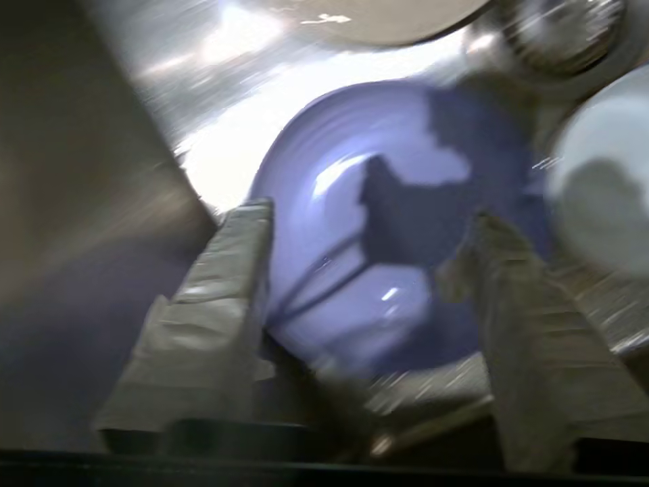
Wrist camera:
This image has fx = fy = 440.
> Not the pixel distance, the real one: how far is the spot at [473, 50] from the spot at [195, 178]?
[A] 13.6 cm [B] 20.2 cm
[B] 20.2 cm
> Not the pixel distance, the real one: how far is the spot at [568, 44] from the spot at [187, 195]?
[A] 5.7 cm [B] 57.9 cm [C] 26.7 cm [D] 12.3 cm
[C] 26.7 cm
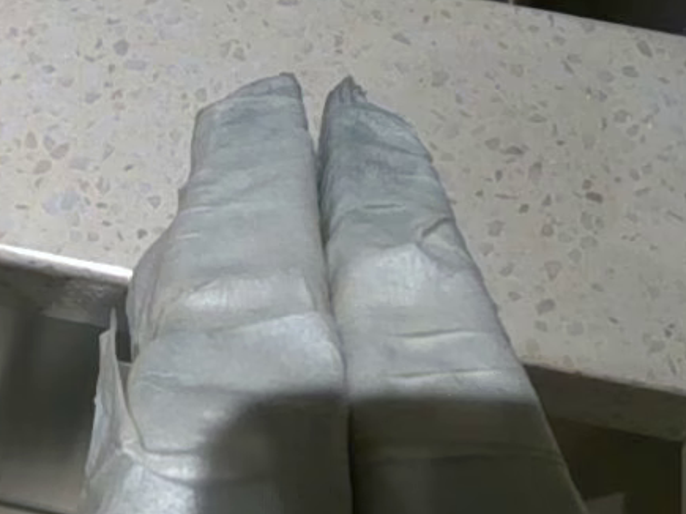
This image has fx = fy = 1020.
> Not the pixel distance, the real one: how far is the spot at [661, 55] from the spot at [79, 212]?
[A] 24.7 cm [B] 15.6 cm
[B] 15.6 cm
> Not the pixel distance, the real one: how far is the spot at [529, 240] from the spot at [150, 182]?
[A] 9.1 cm [B] 2.5 cm [C] 3.8 cm [D] 5.9 cm
[A] 9.1 cm
